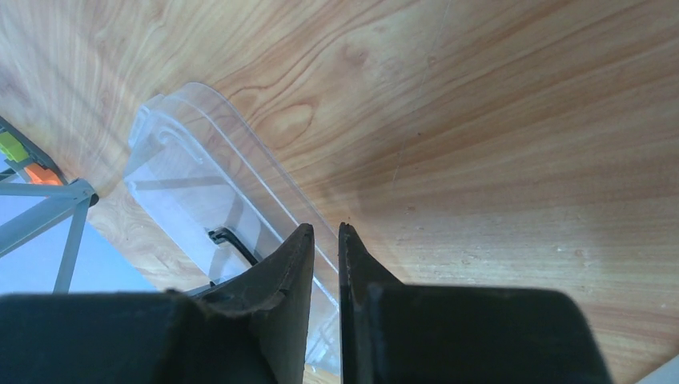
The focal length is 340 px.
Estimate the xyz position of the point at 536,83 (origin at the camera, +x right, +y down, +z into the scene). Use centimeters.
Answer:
(4.8, -2.6, 8.2)

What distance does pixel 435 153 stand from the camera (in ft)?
0.37

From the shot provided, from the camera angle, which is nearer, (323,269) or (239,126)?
(239,126)

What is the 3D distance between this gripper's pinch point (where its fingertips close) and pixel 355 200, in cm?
2.0

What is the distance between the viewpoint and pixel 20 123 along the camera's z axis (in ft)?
1.55

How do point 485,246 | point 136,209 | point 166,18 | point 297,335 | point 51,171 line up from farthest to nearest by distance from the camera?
point 51,171 → point 136,209 → point 166,18 → point 485,246 → point 297,335

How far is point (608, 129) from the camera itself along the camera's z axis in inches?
3.13

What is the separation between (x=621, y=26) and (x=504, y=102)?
27 millimetres

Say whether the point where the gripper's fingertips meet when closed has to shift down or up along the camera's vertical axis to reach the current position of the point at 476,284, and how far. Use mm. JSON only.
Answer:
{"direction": "down", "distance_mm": 21}

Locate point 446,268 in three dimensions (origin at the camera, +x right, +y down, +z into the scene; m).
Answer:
(0.047, 0.033, 0.145)

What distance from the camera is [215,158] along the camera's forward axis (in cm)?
20.3

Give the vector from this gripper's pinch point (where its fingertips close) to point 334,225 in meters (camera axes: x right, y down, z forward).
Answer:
(0.005, 0.000, 0.026)

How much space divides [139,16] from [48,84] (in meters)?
0.21

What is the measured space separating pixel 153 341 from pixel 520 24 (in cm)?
9.0

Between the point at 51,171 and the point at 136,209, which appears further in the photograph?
the point at 51,171

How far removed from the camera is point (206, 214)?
0.876 ft

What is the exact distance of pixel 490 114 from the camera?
93 mm

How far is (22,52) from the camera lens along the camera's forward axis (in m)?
0.28

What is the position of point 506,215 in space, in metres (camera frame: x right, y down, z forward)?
(0.055, 0.008, 0.111)

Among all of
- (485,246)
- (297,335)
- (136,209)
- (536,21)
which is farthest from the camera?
(136,209)

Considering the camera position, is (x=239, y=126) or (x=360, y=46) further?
(x=239, y=126)

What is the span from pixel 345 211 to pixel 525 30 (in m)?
0.10

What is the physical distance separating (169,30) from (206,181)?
105mm

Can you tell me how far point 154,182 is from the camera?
285mm

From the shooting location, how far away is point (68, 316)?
0.106 feet

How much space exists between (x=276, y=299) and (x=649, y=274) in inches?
4.07

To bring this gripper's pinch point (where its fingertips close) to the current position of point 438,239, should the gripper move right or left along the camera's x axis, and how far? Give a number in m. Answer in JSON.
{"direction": "right", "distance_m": 0.047}
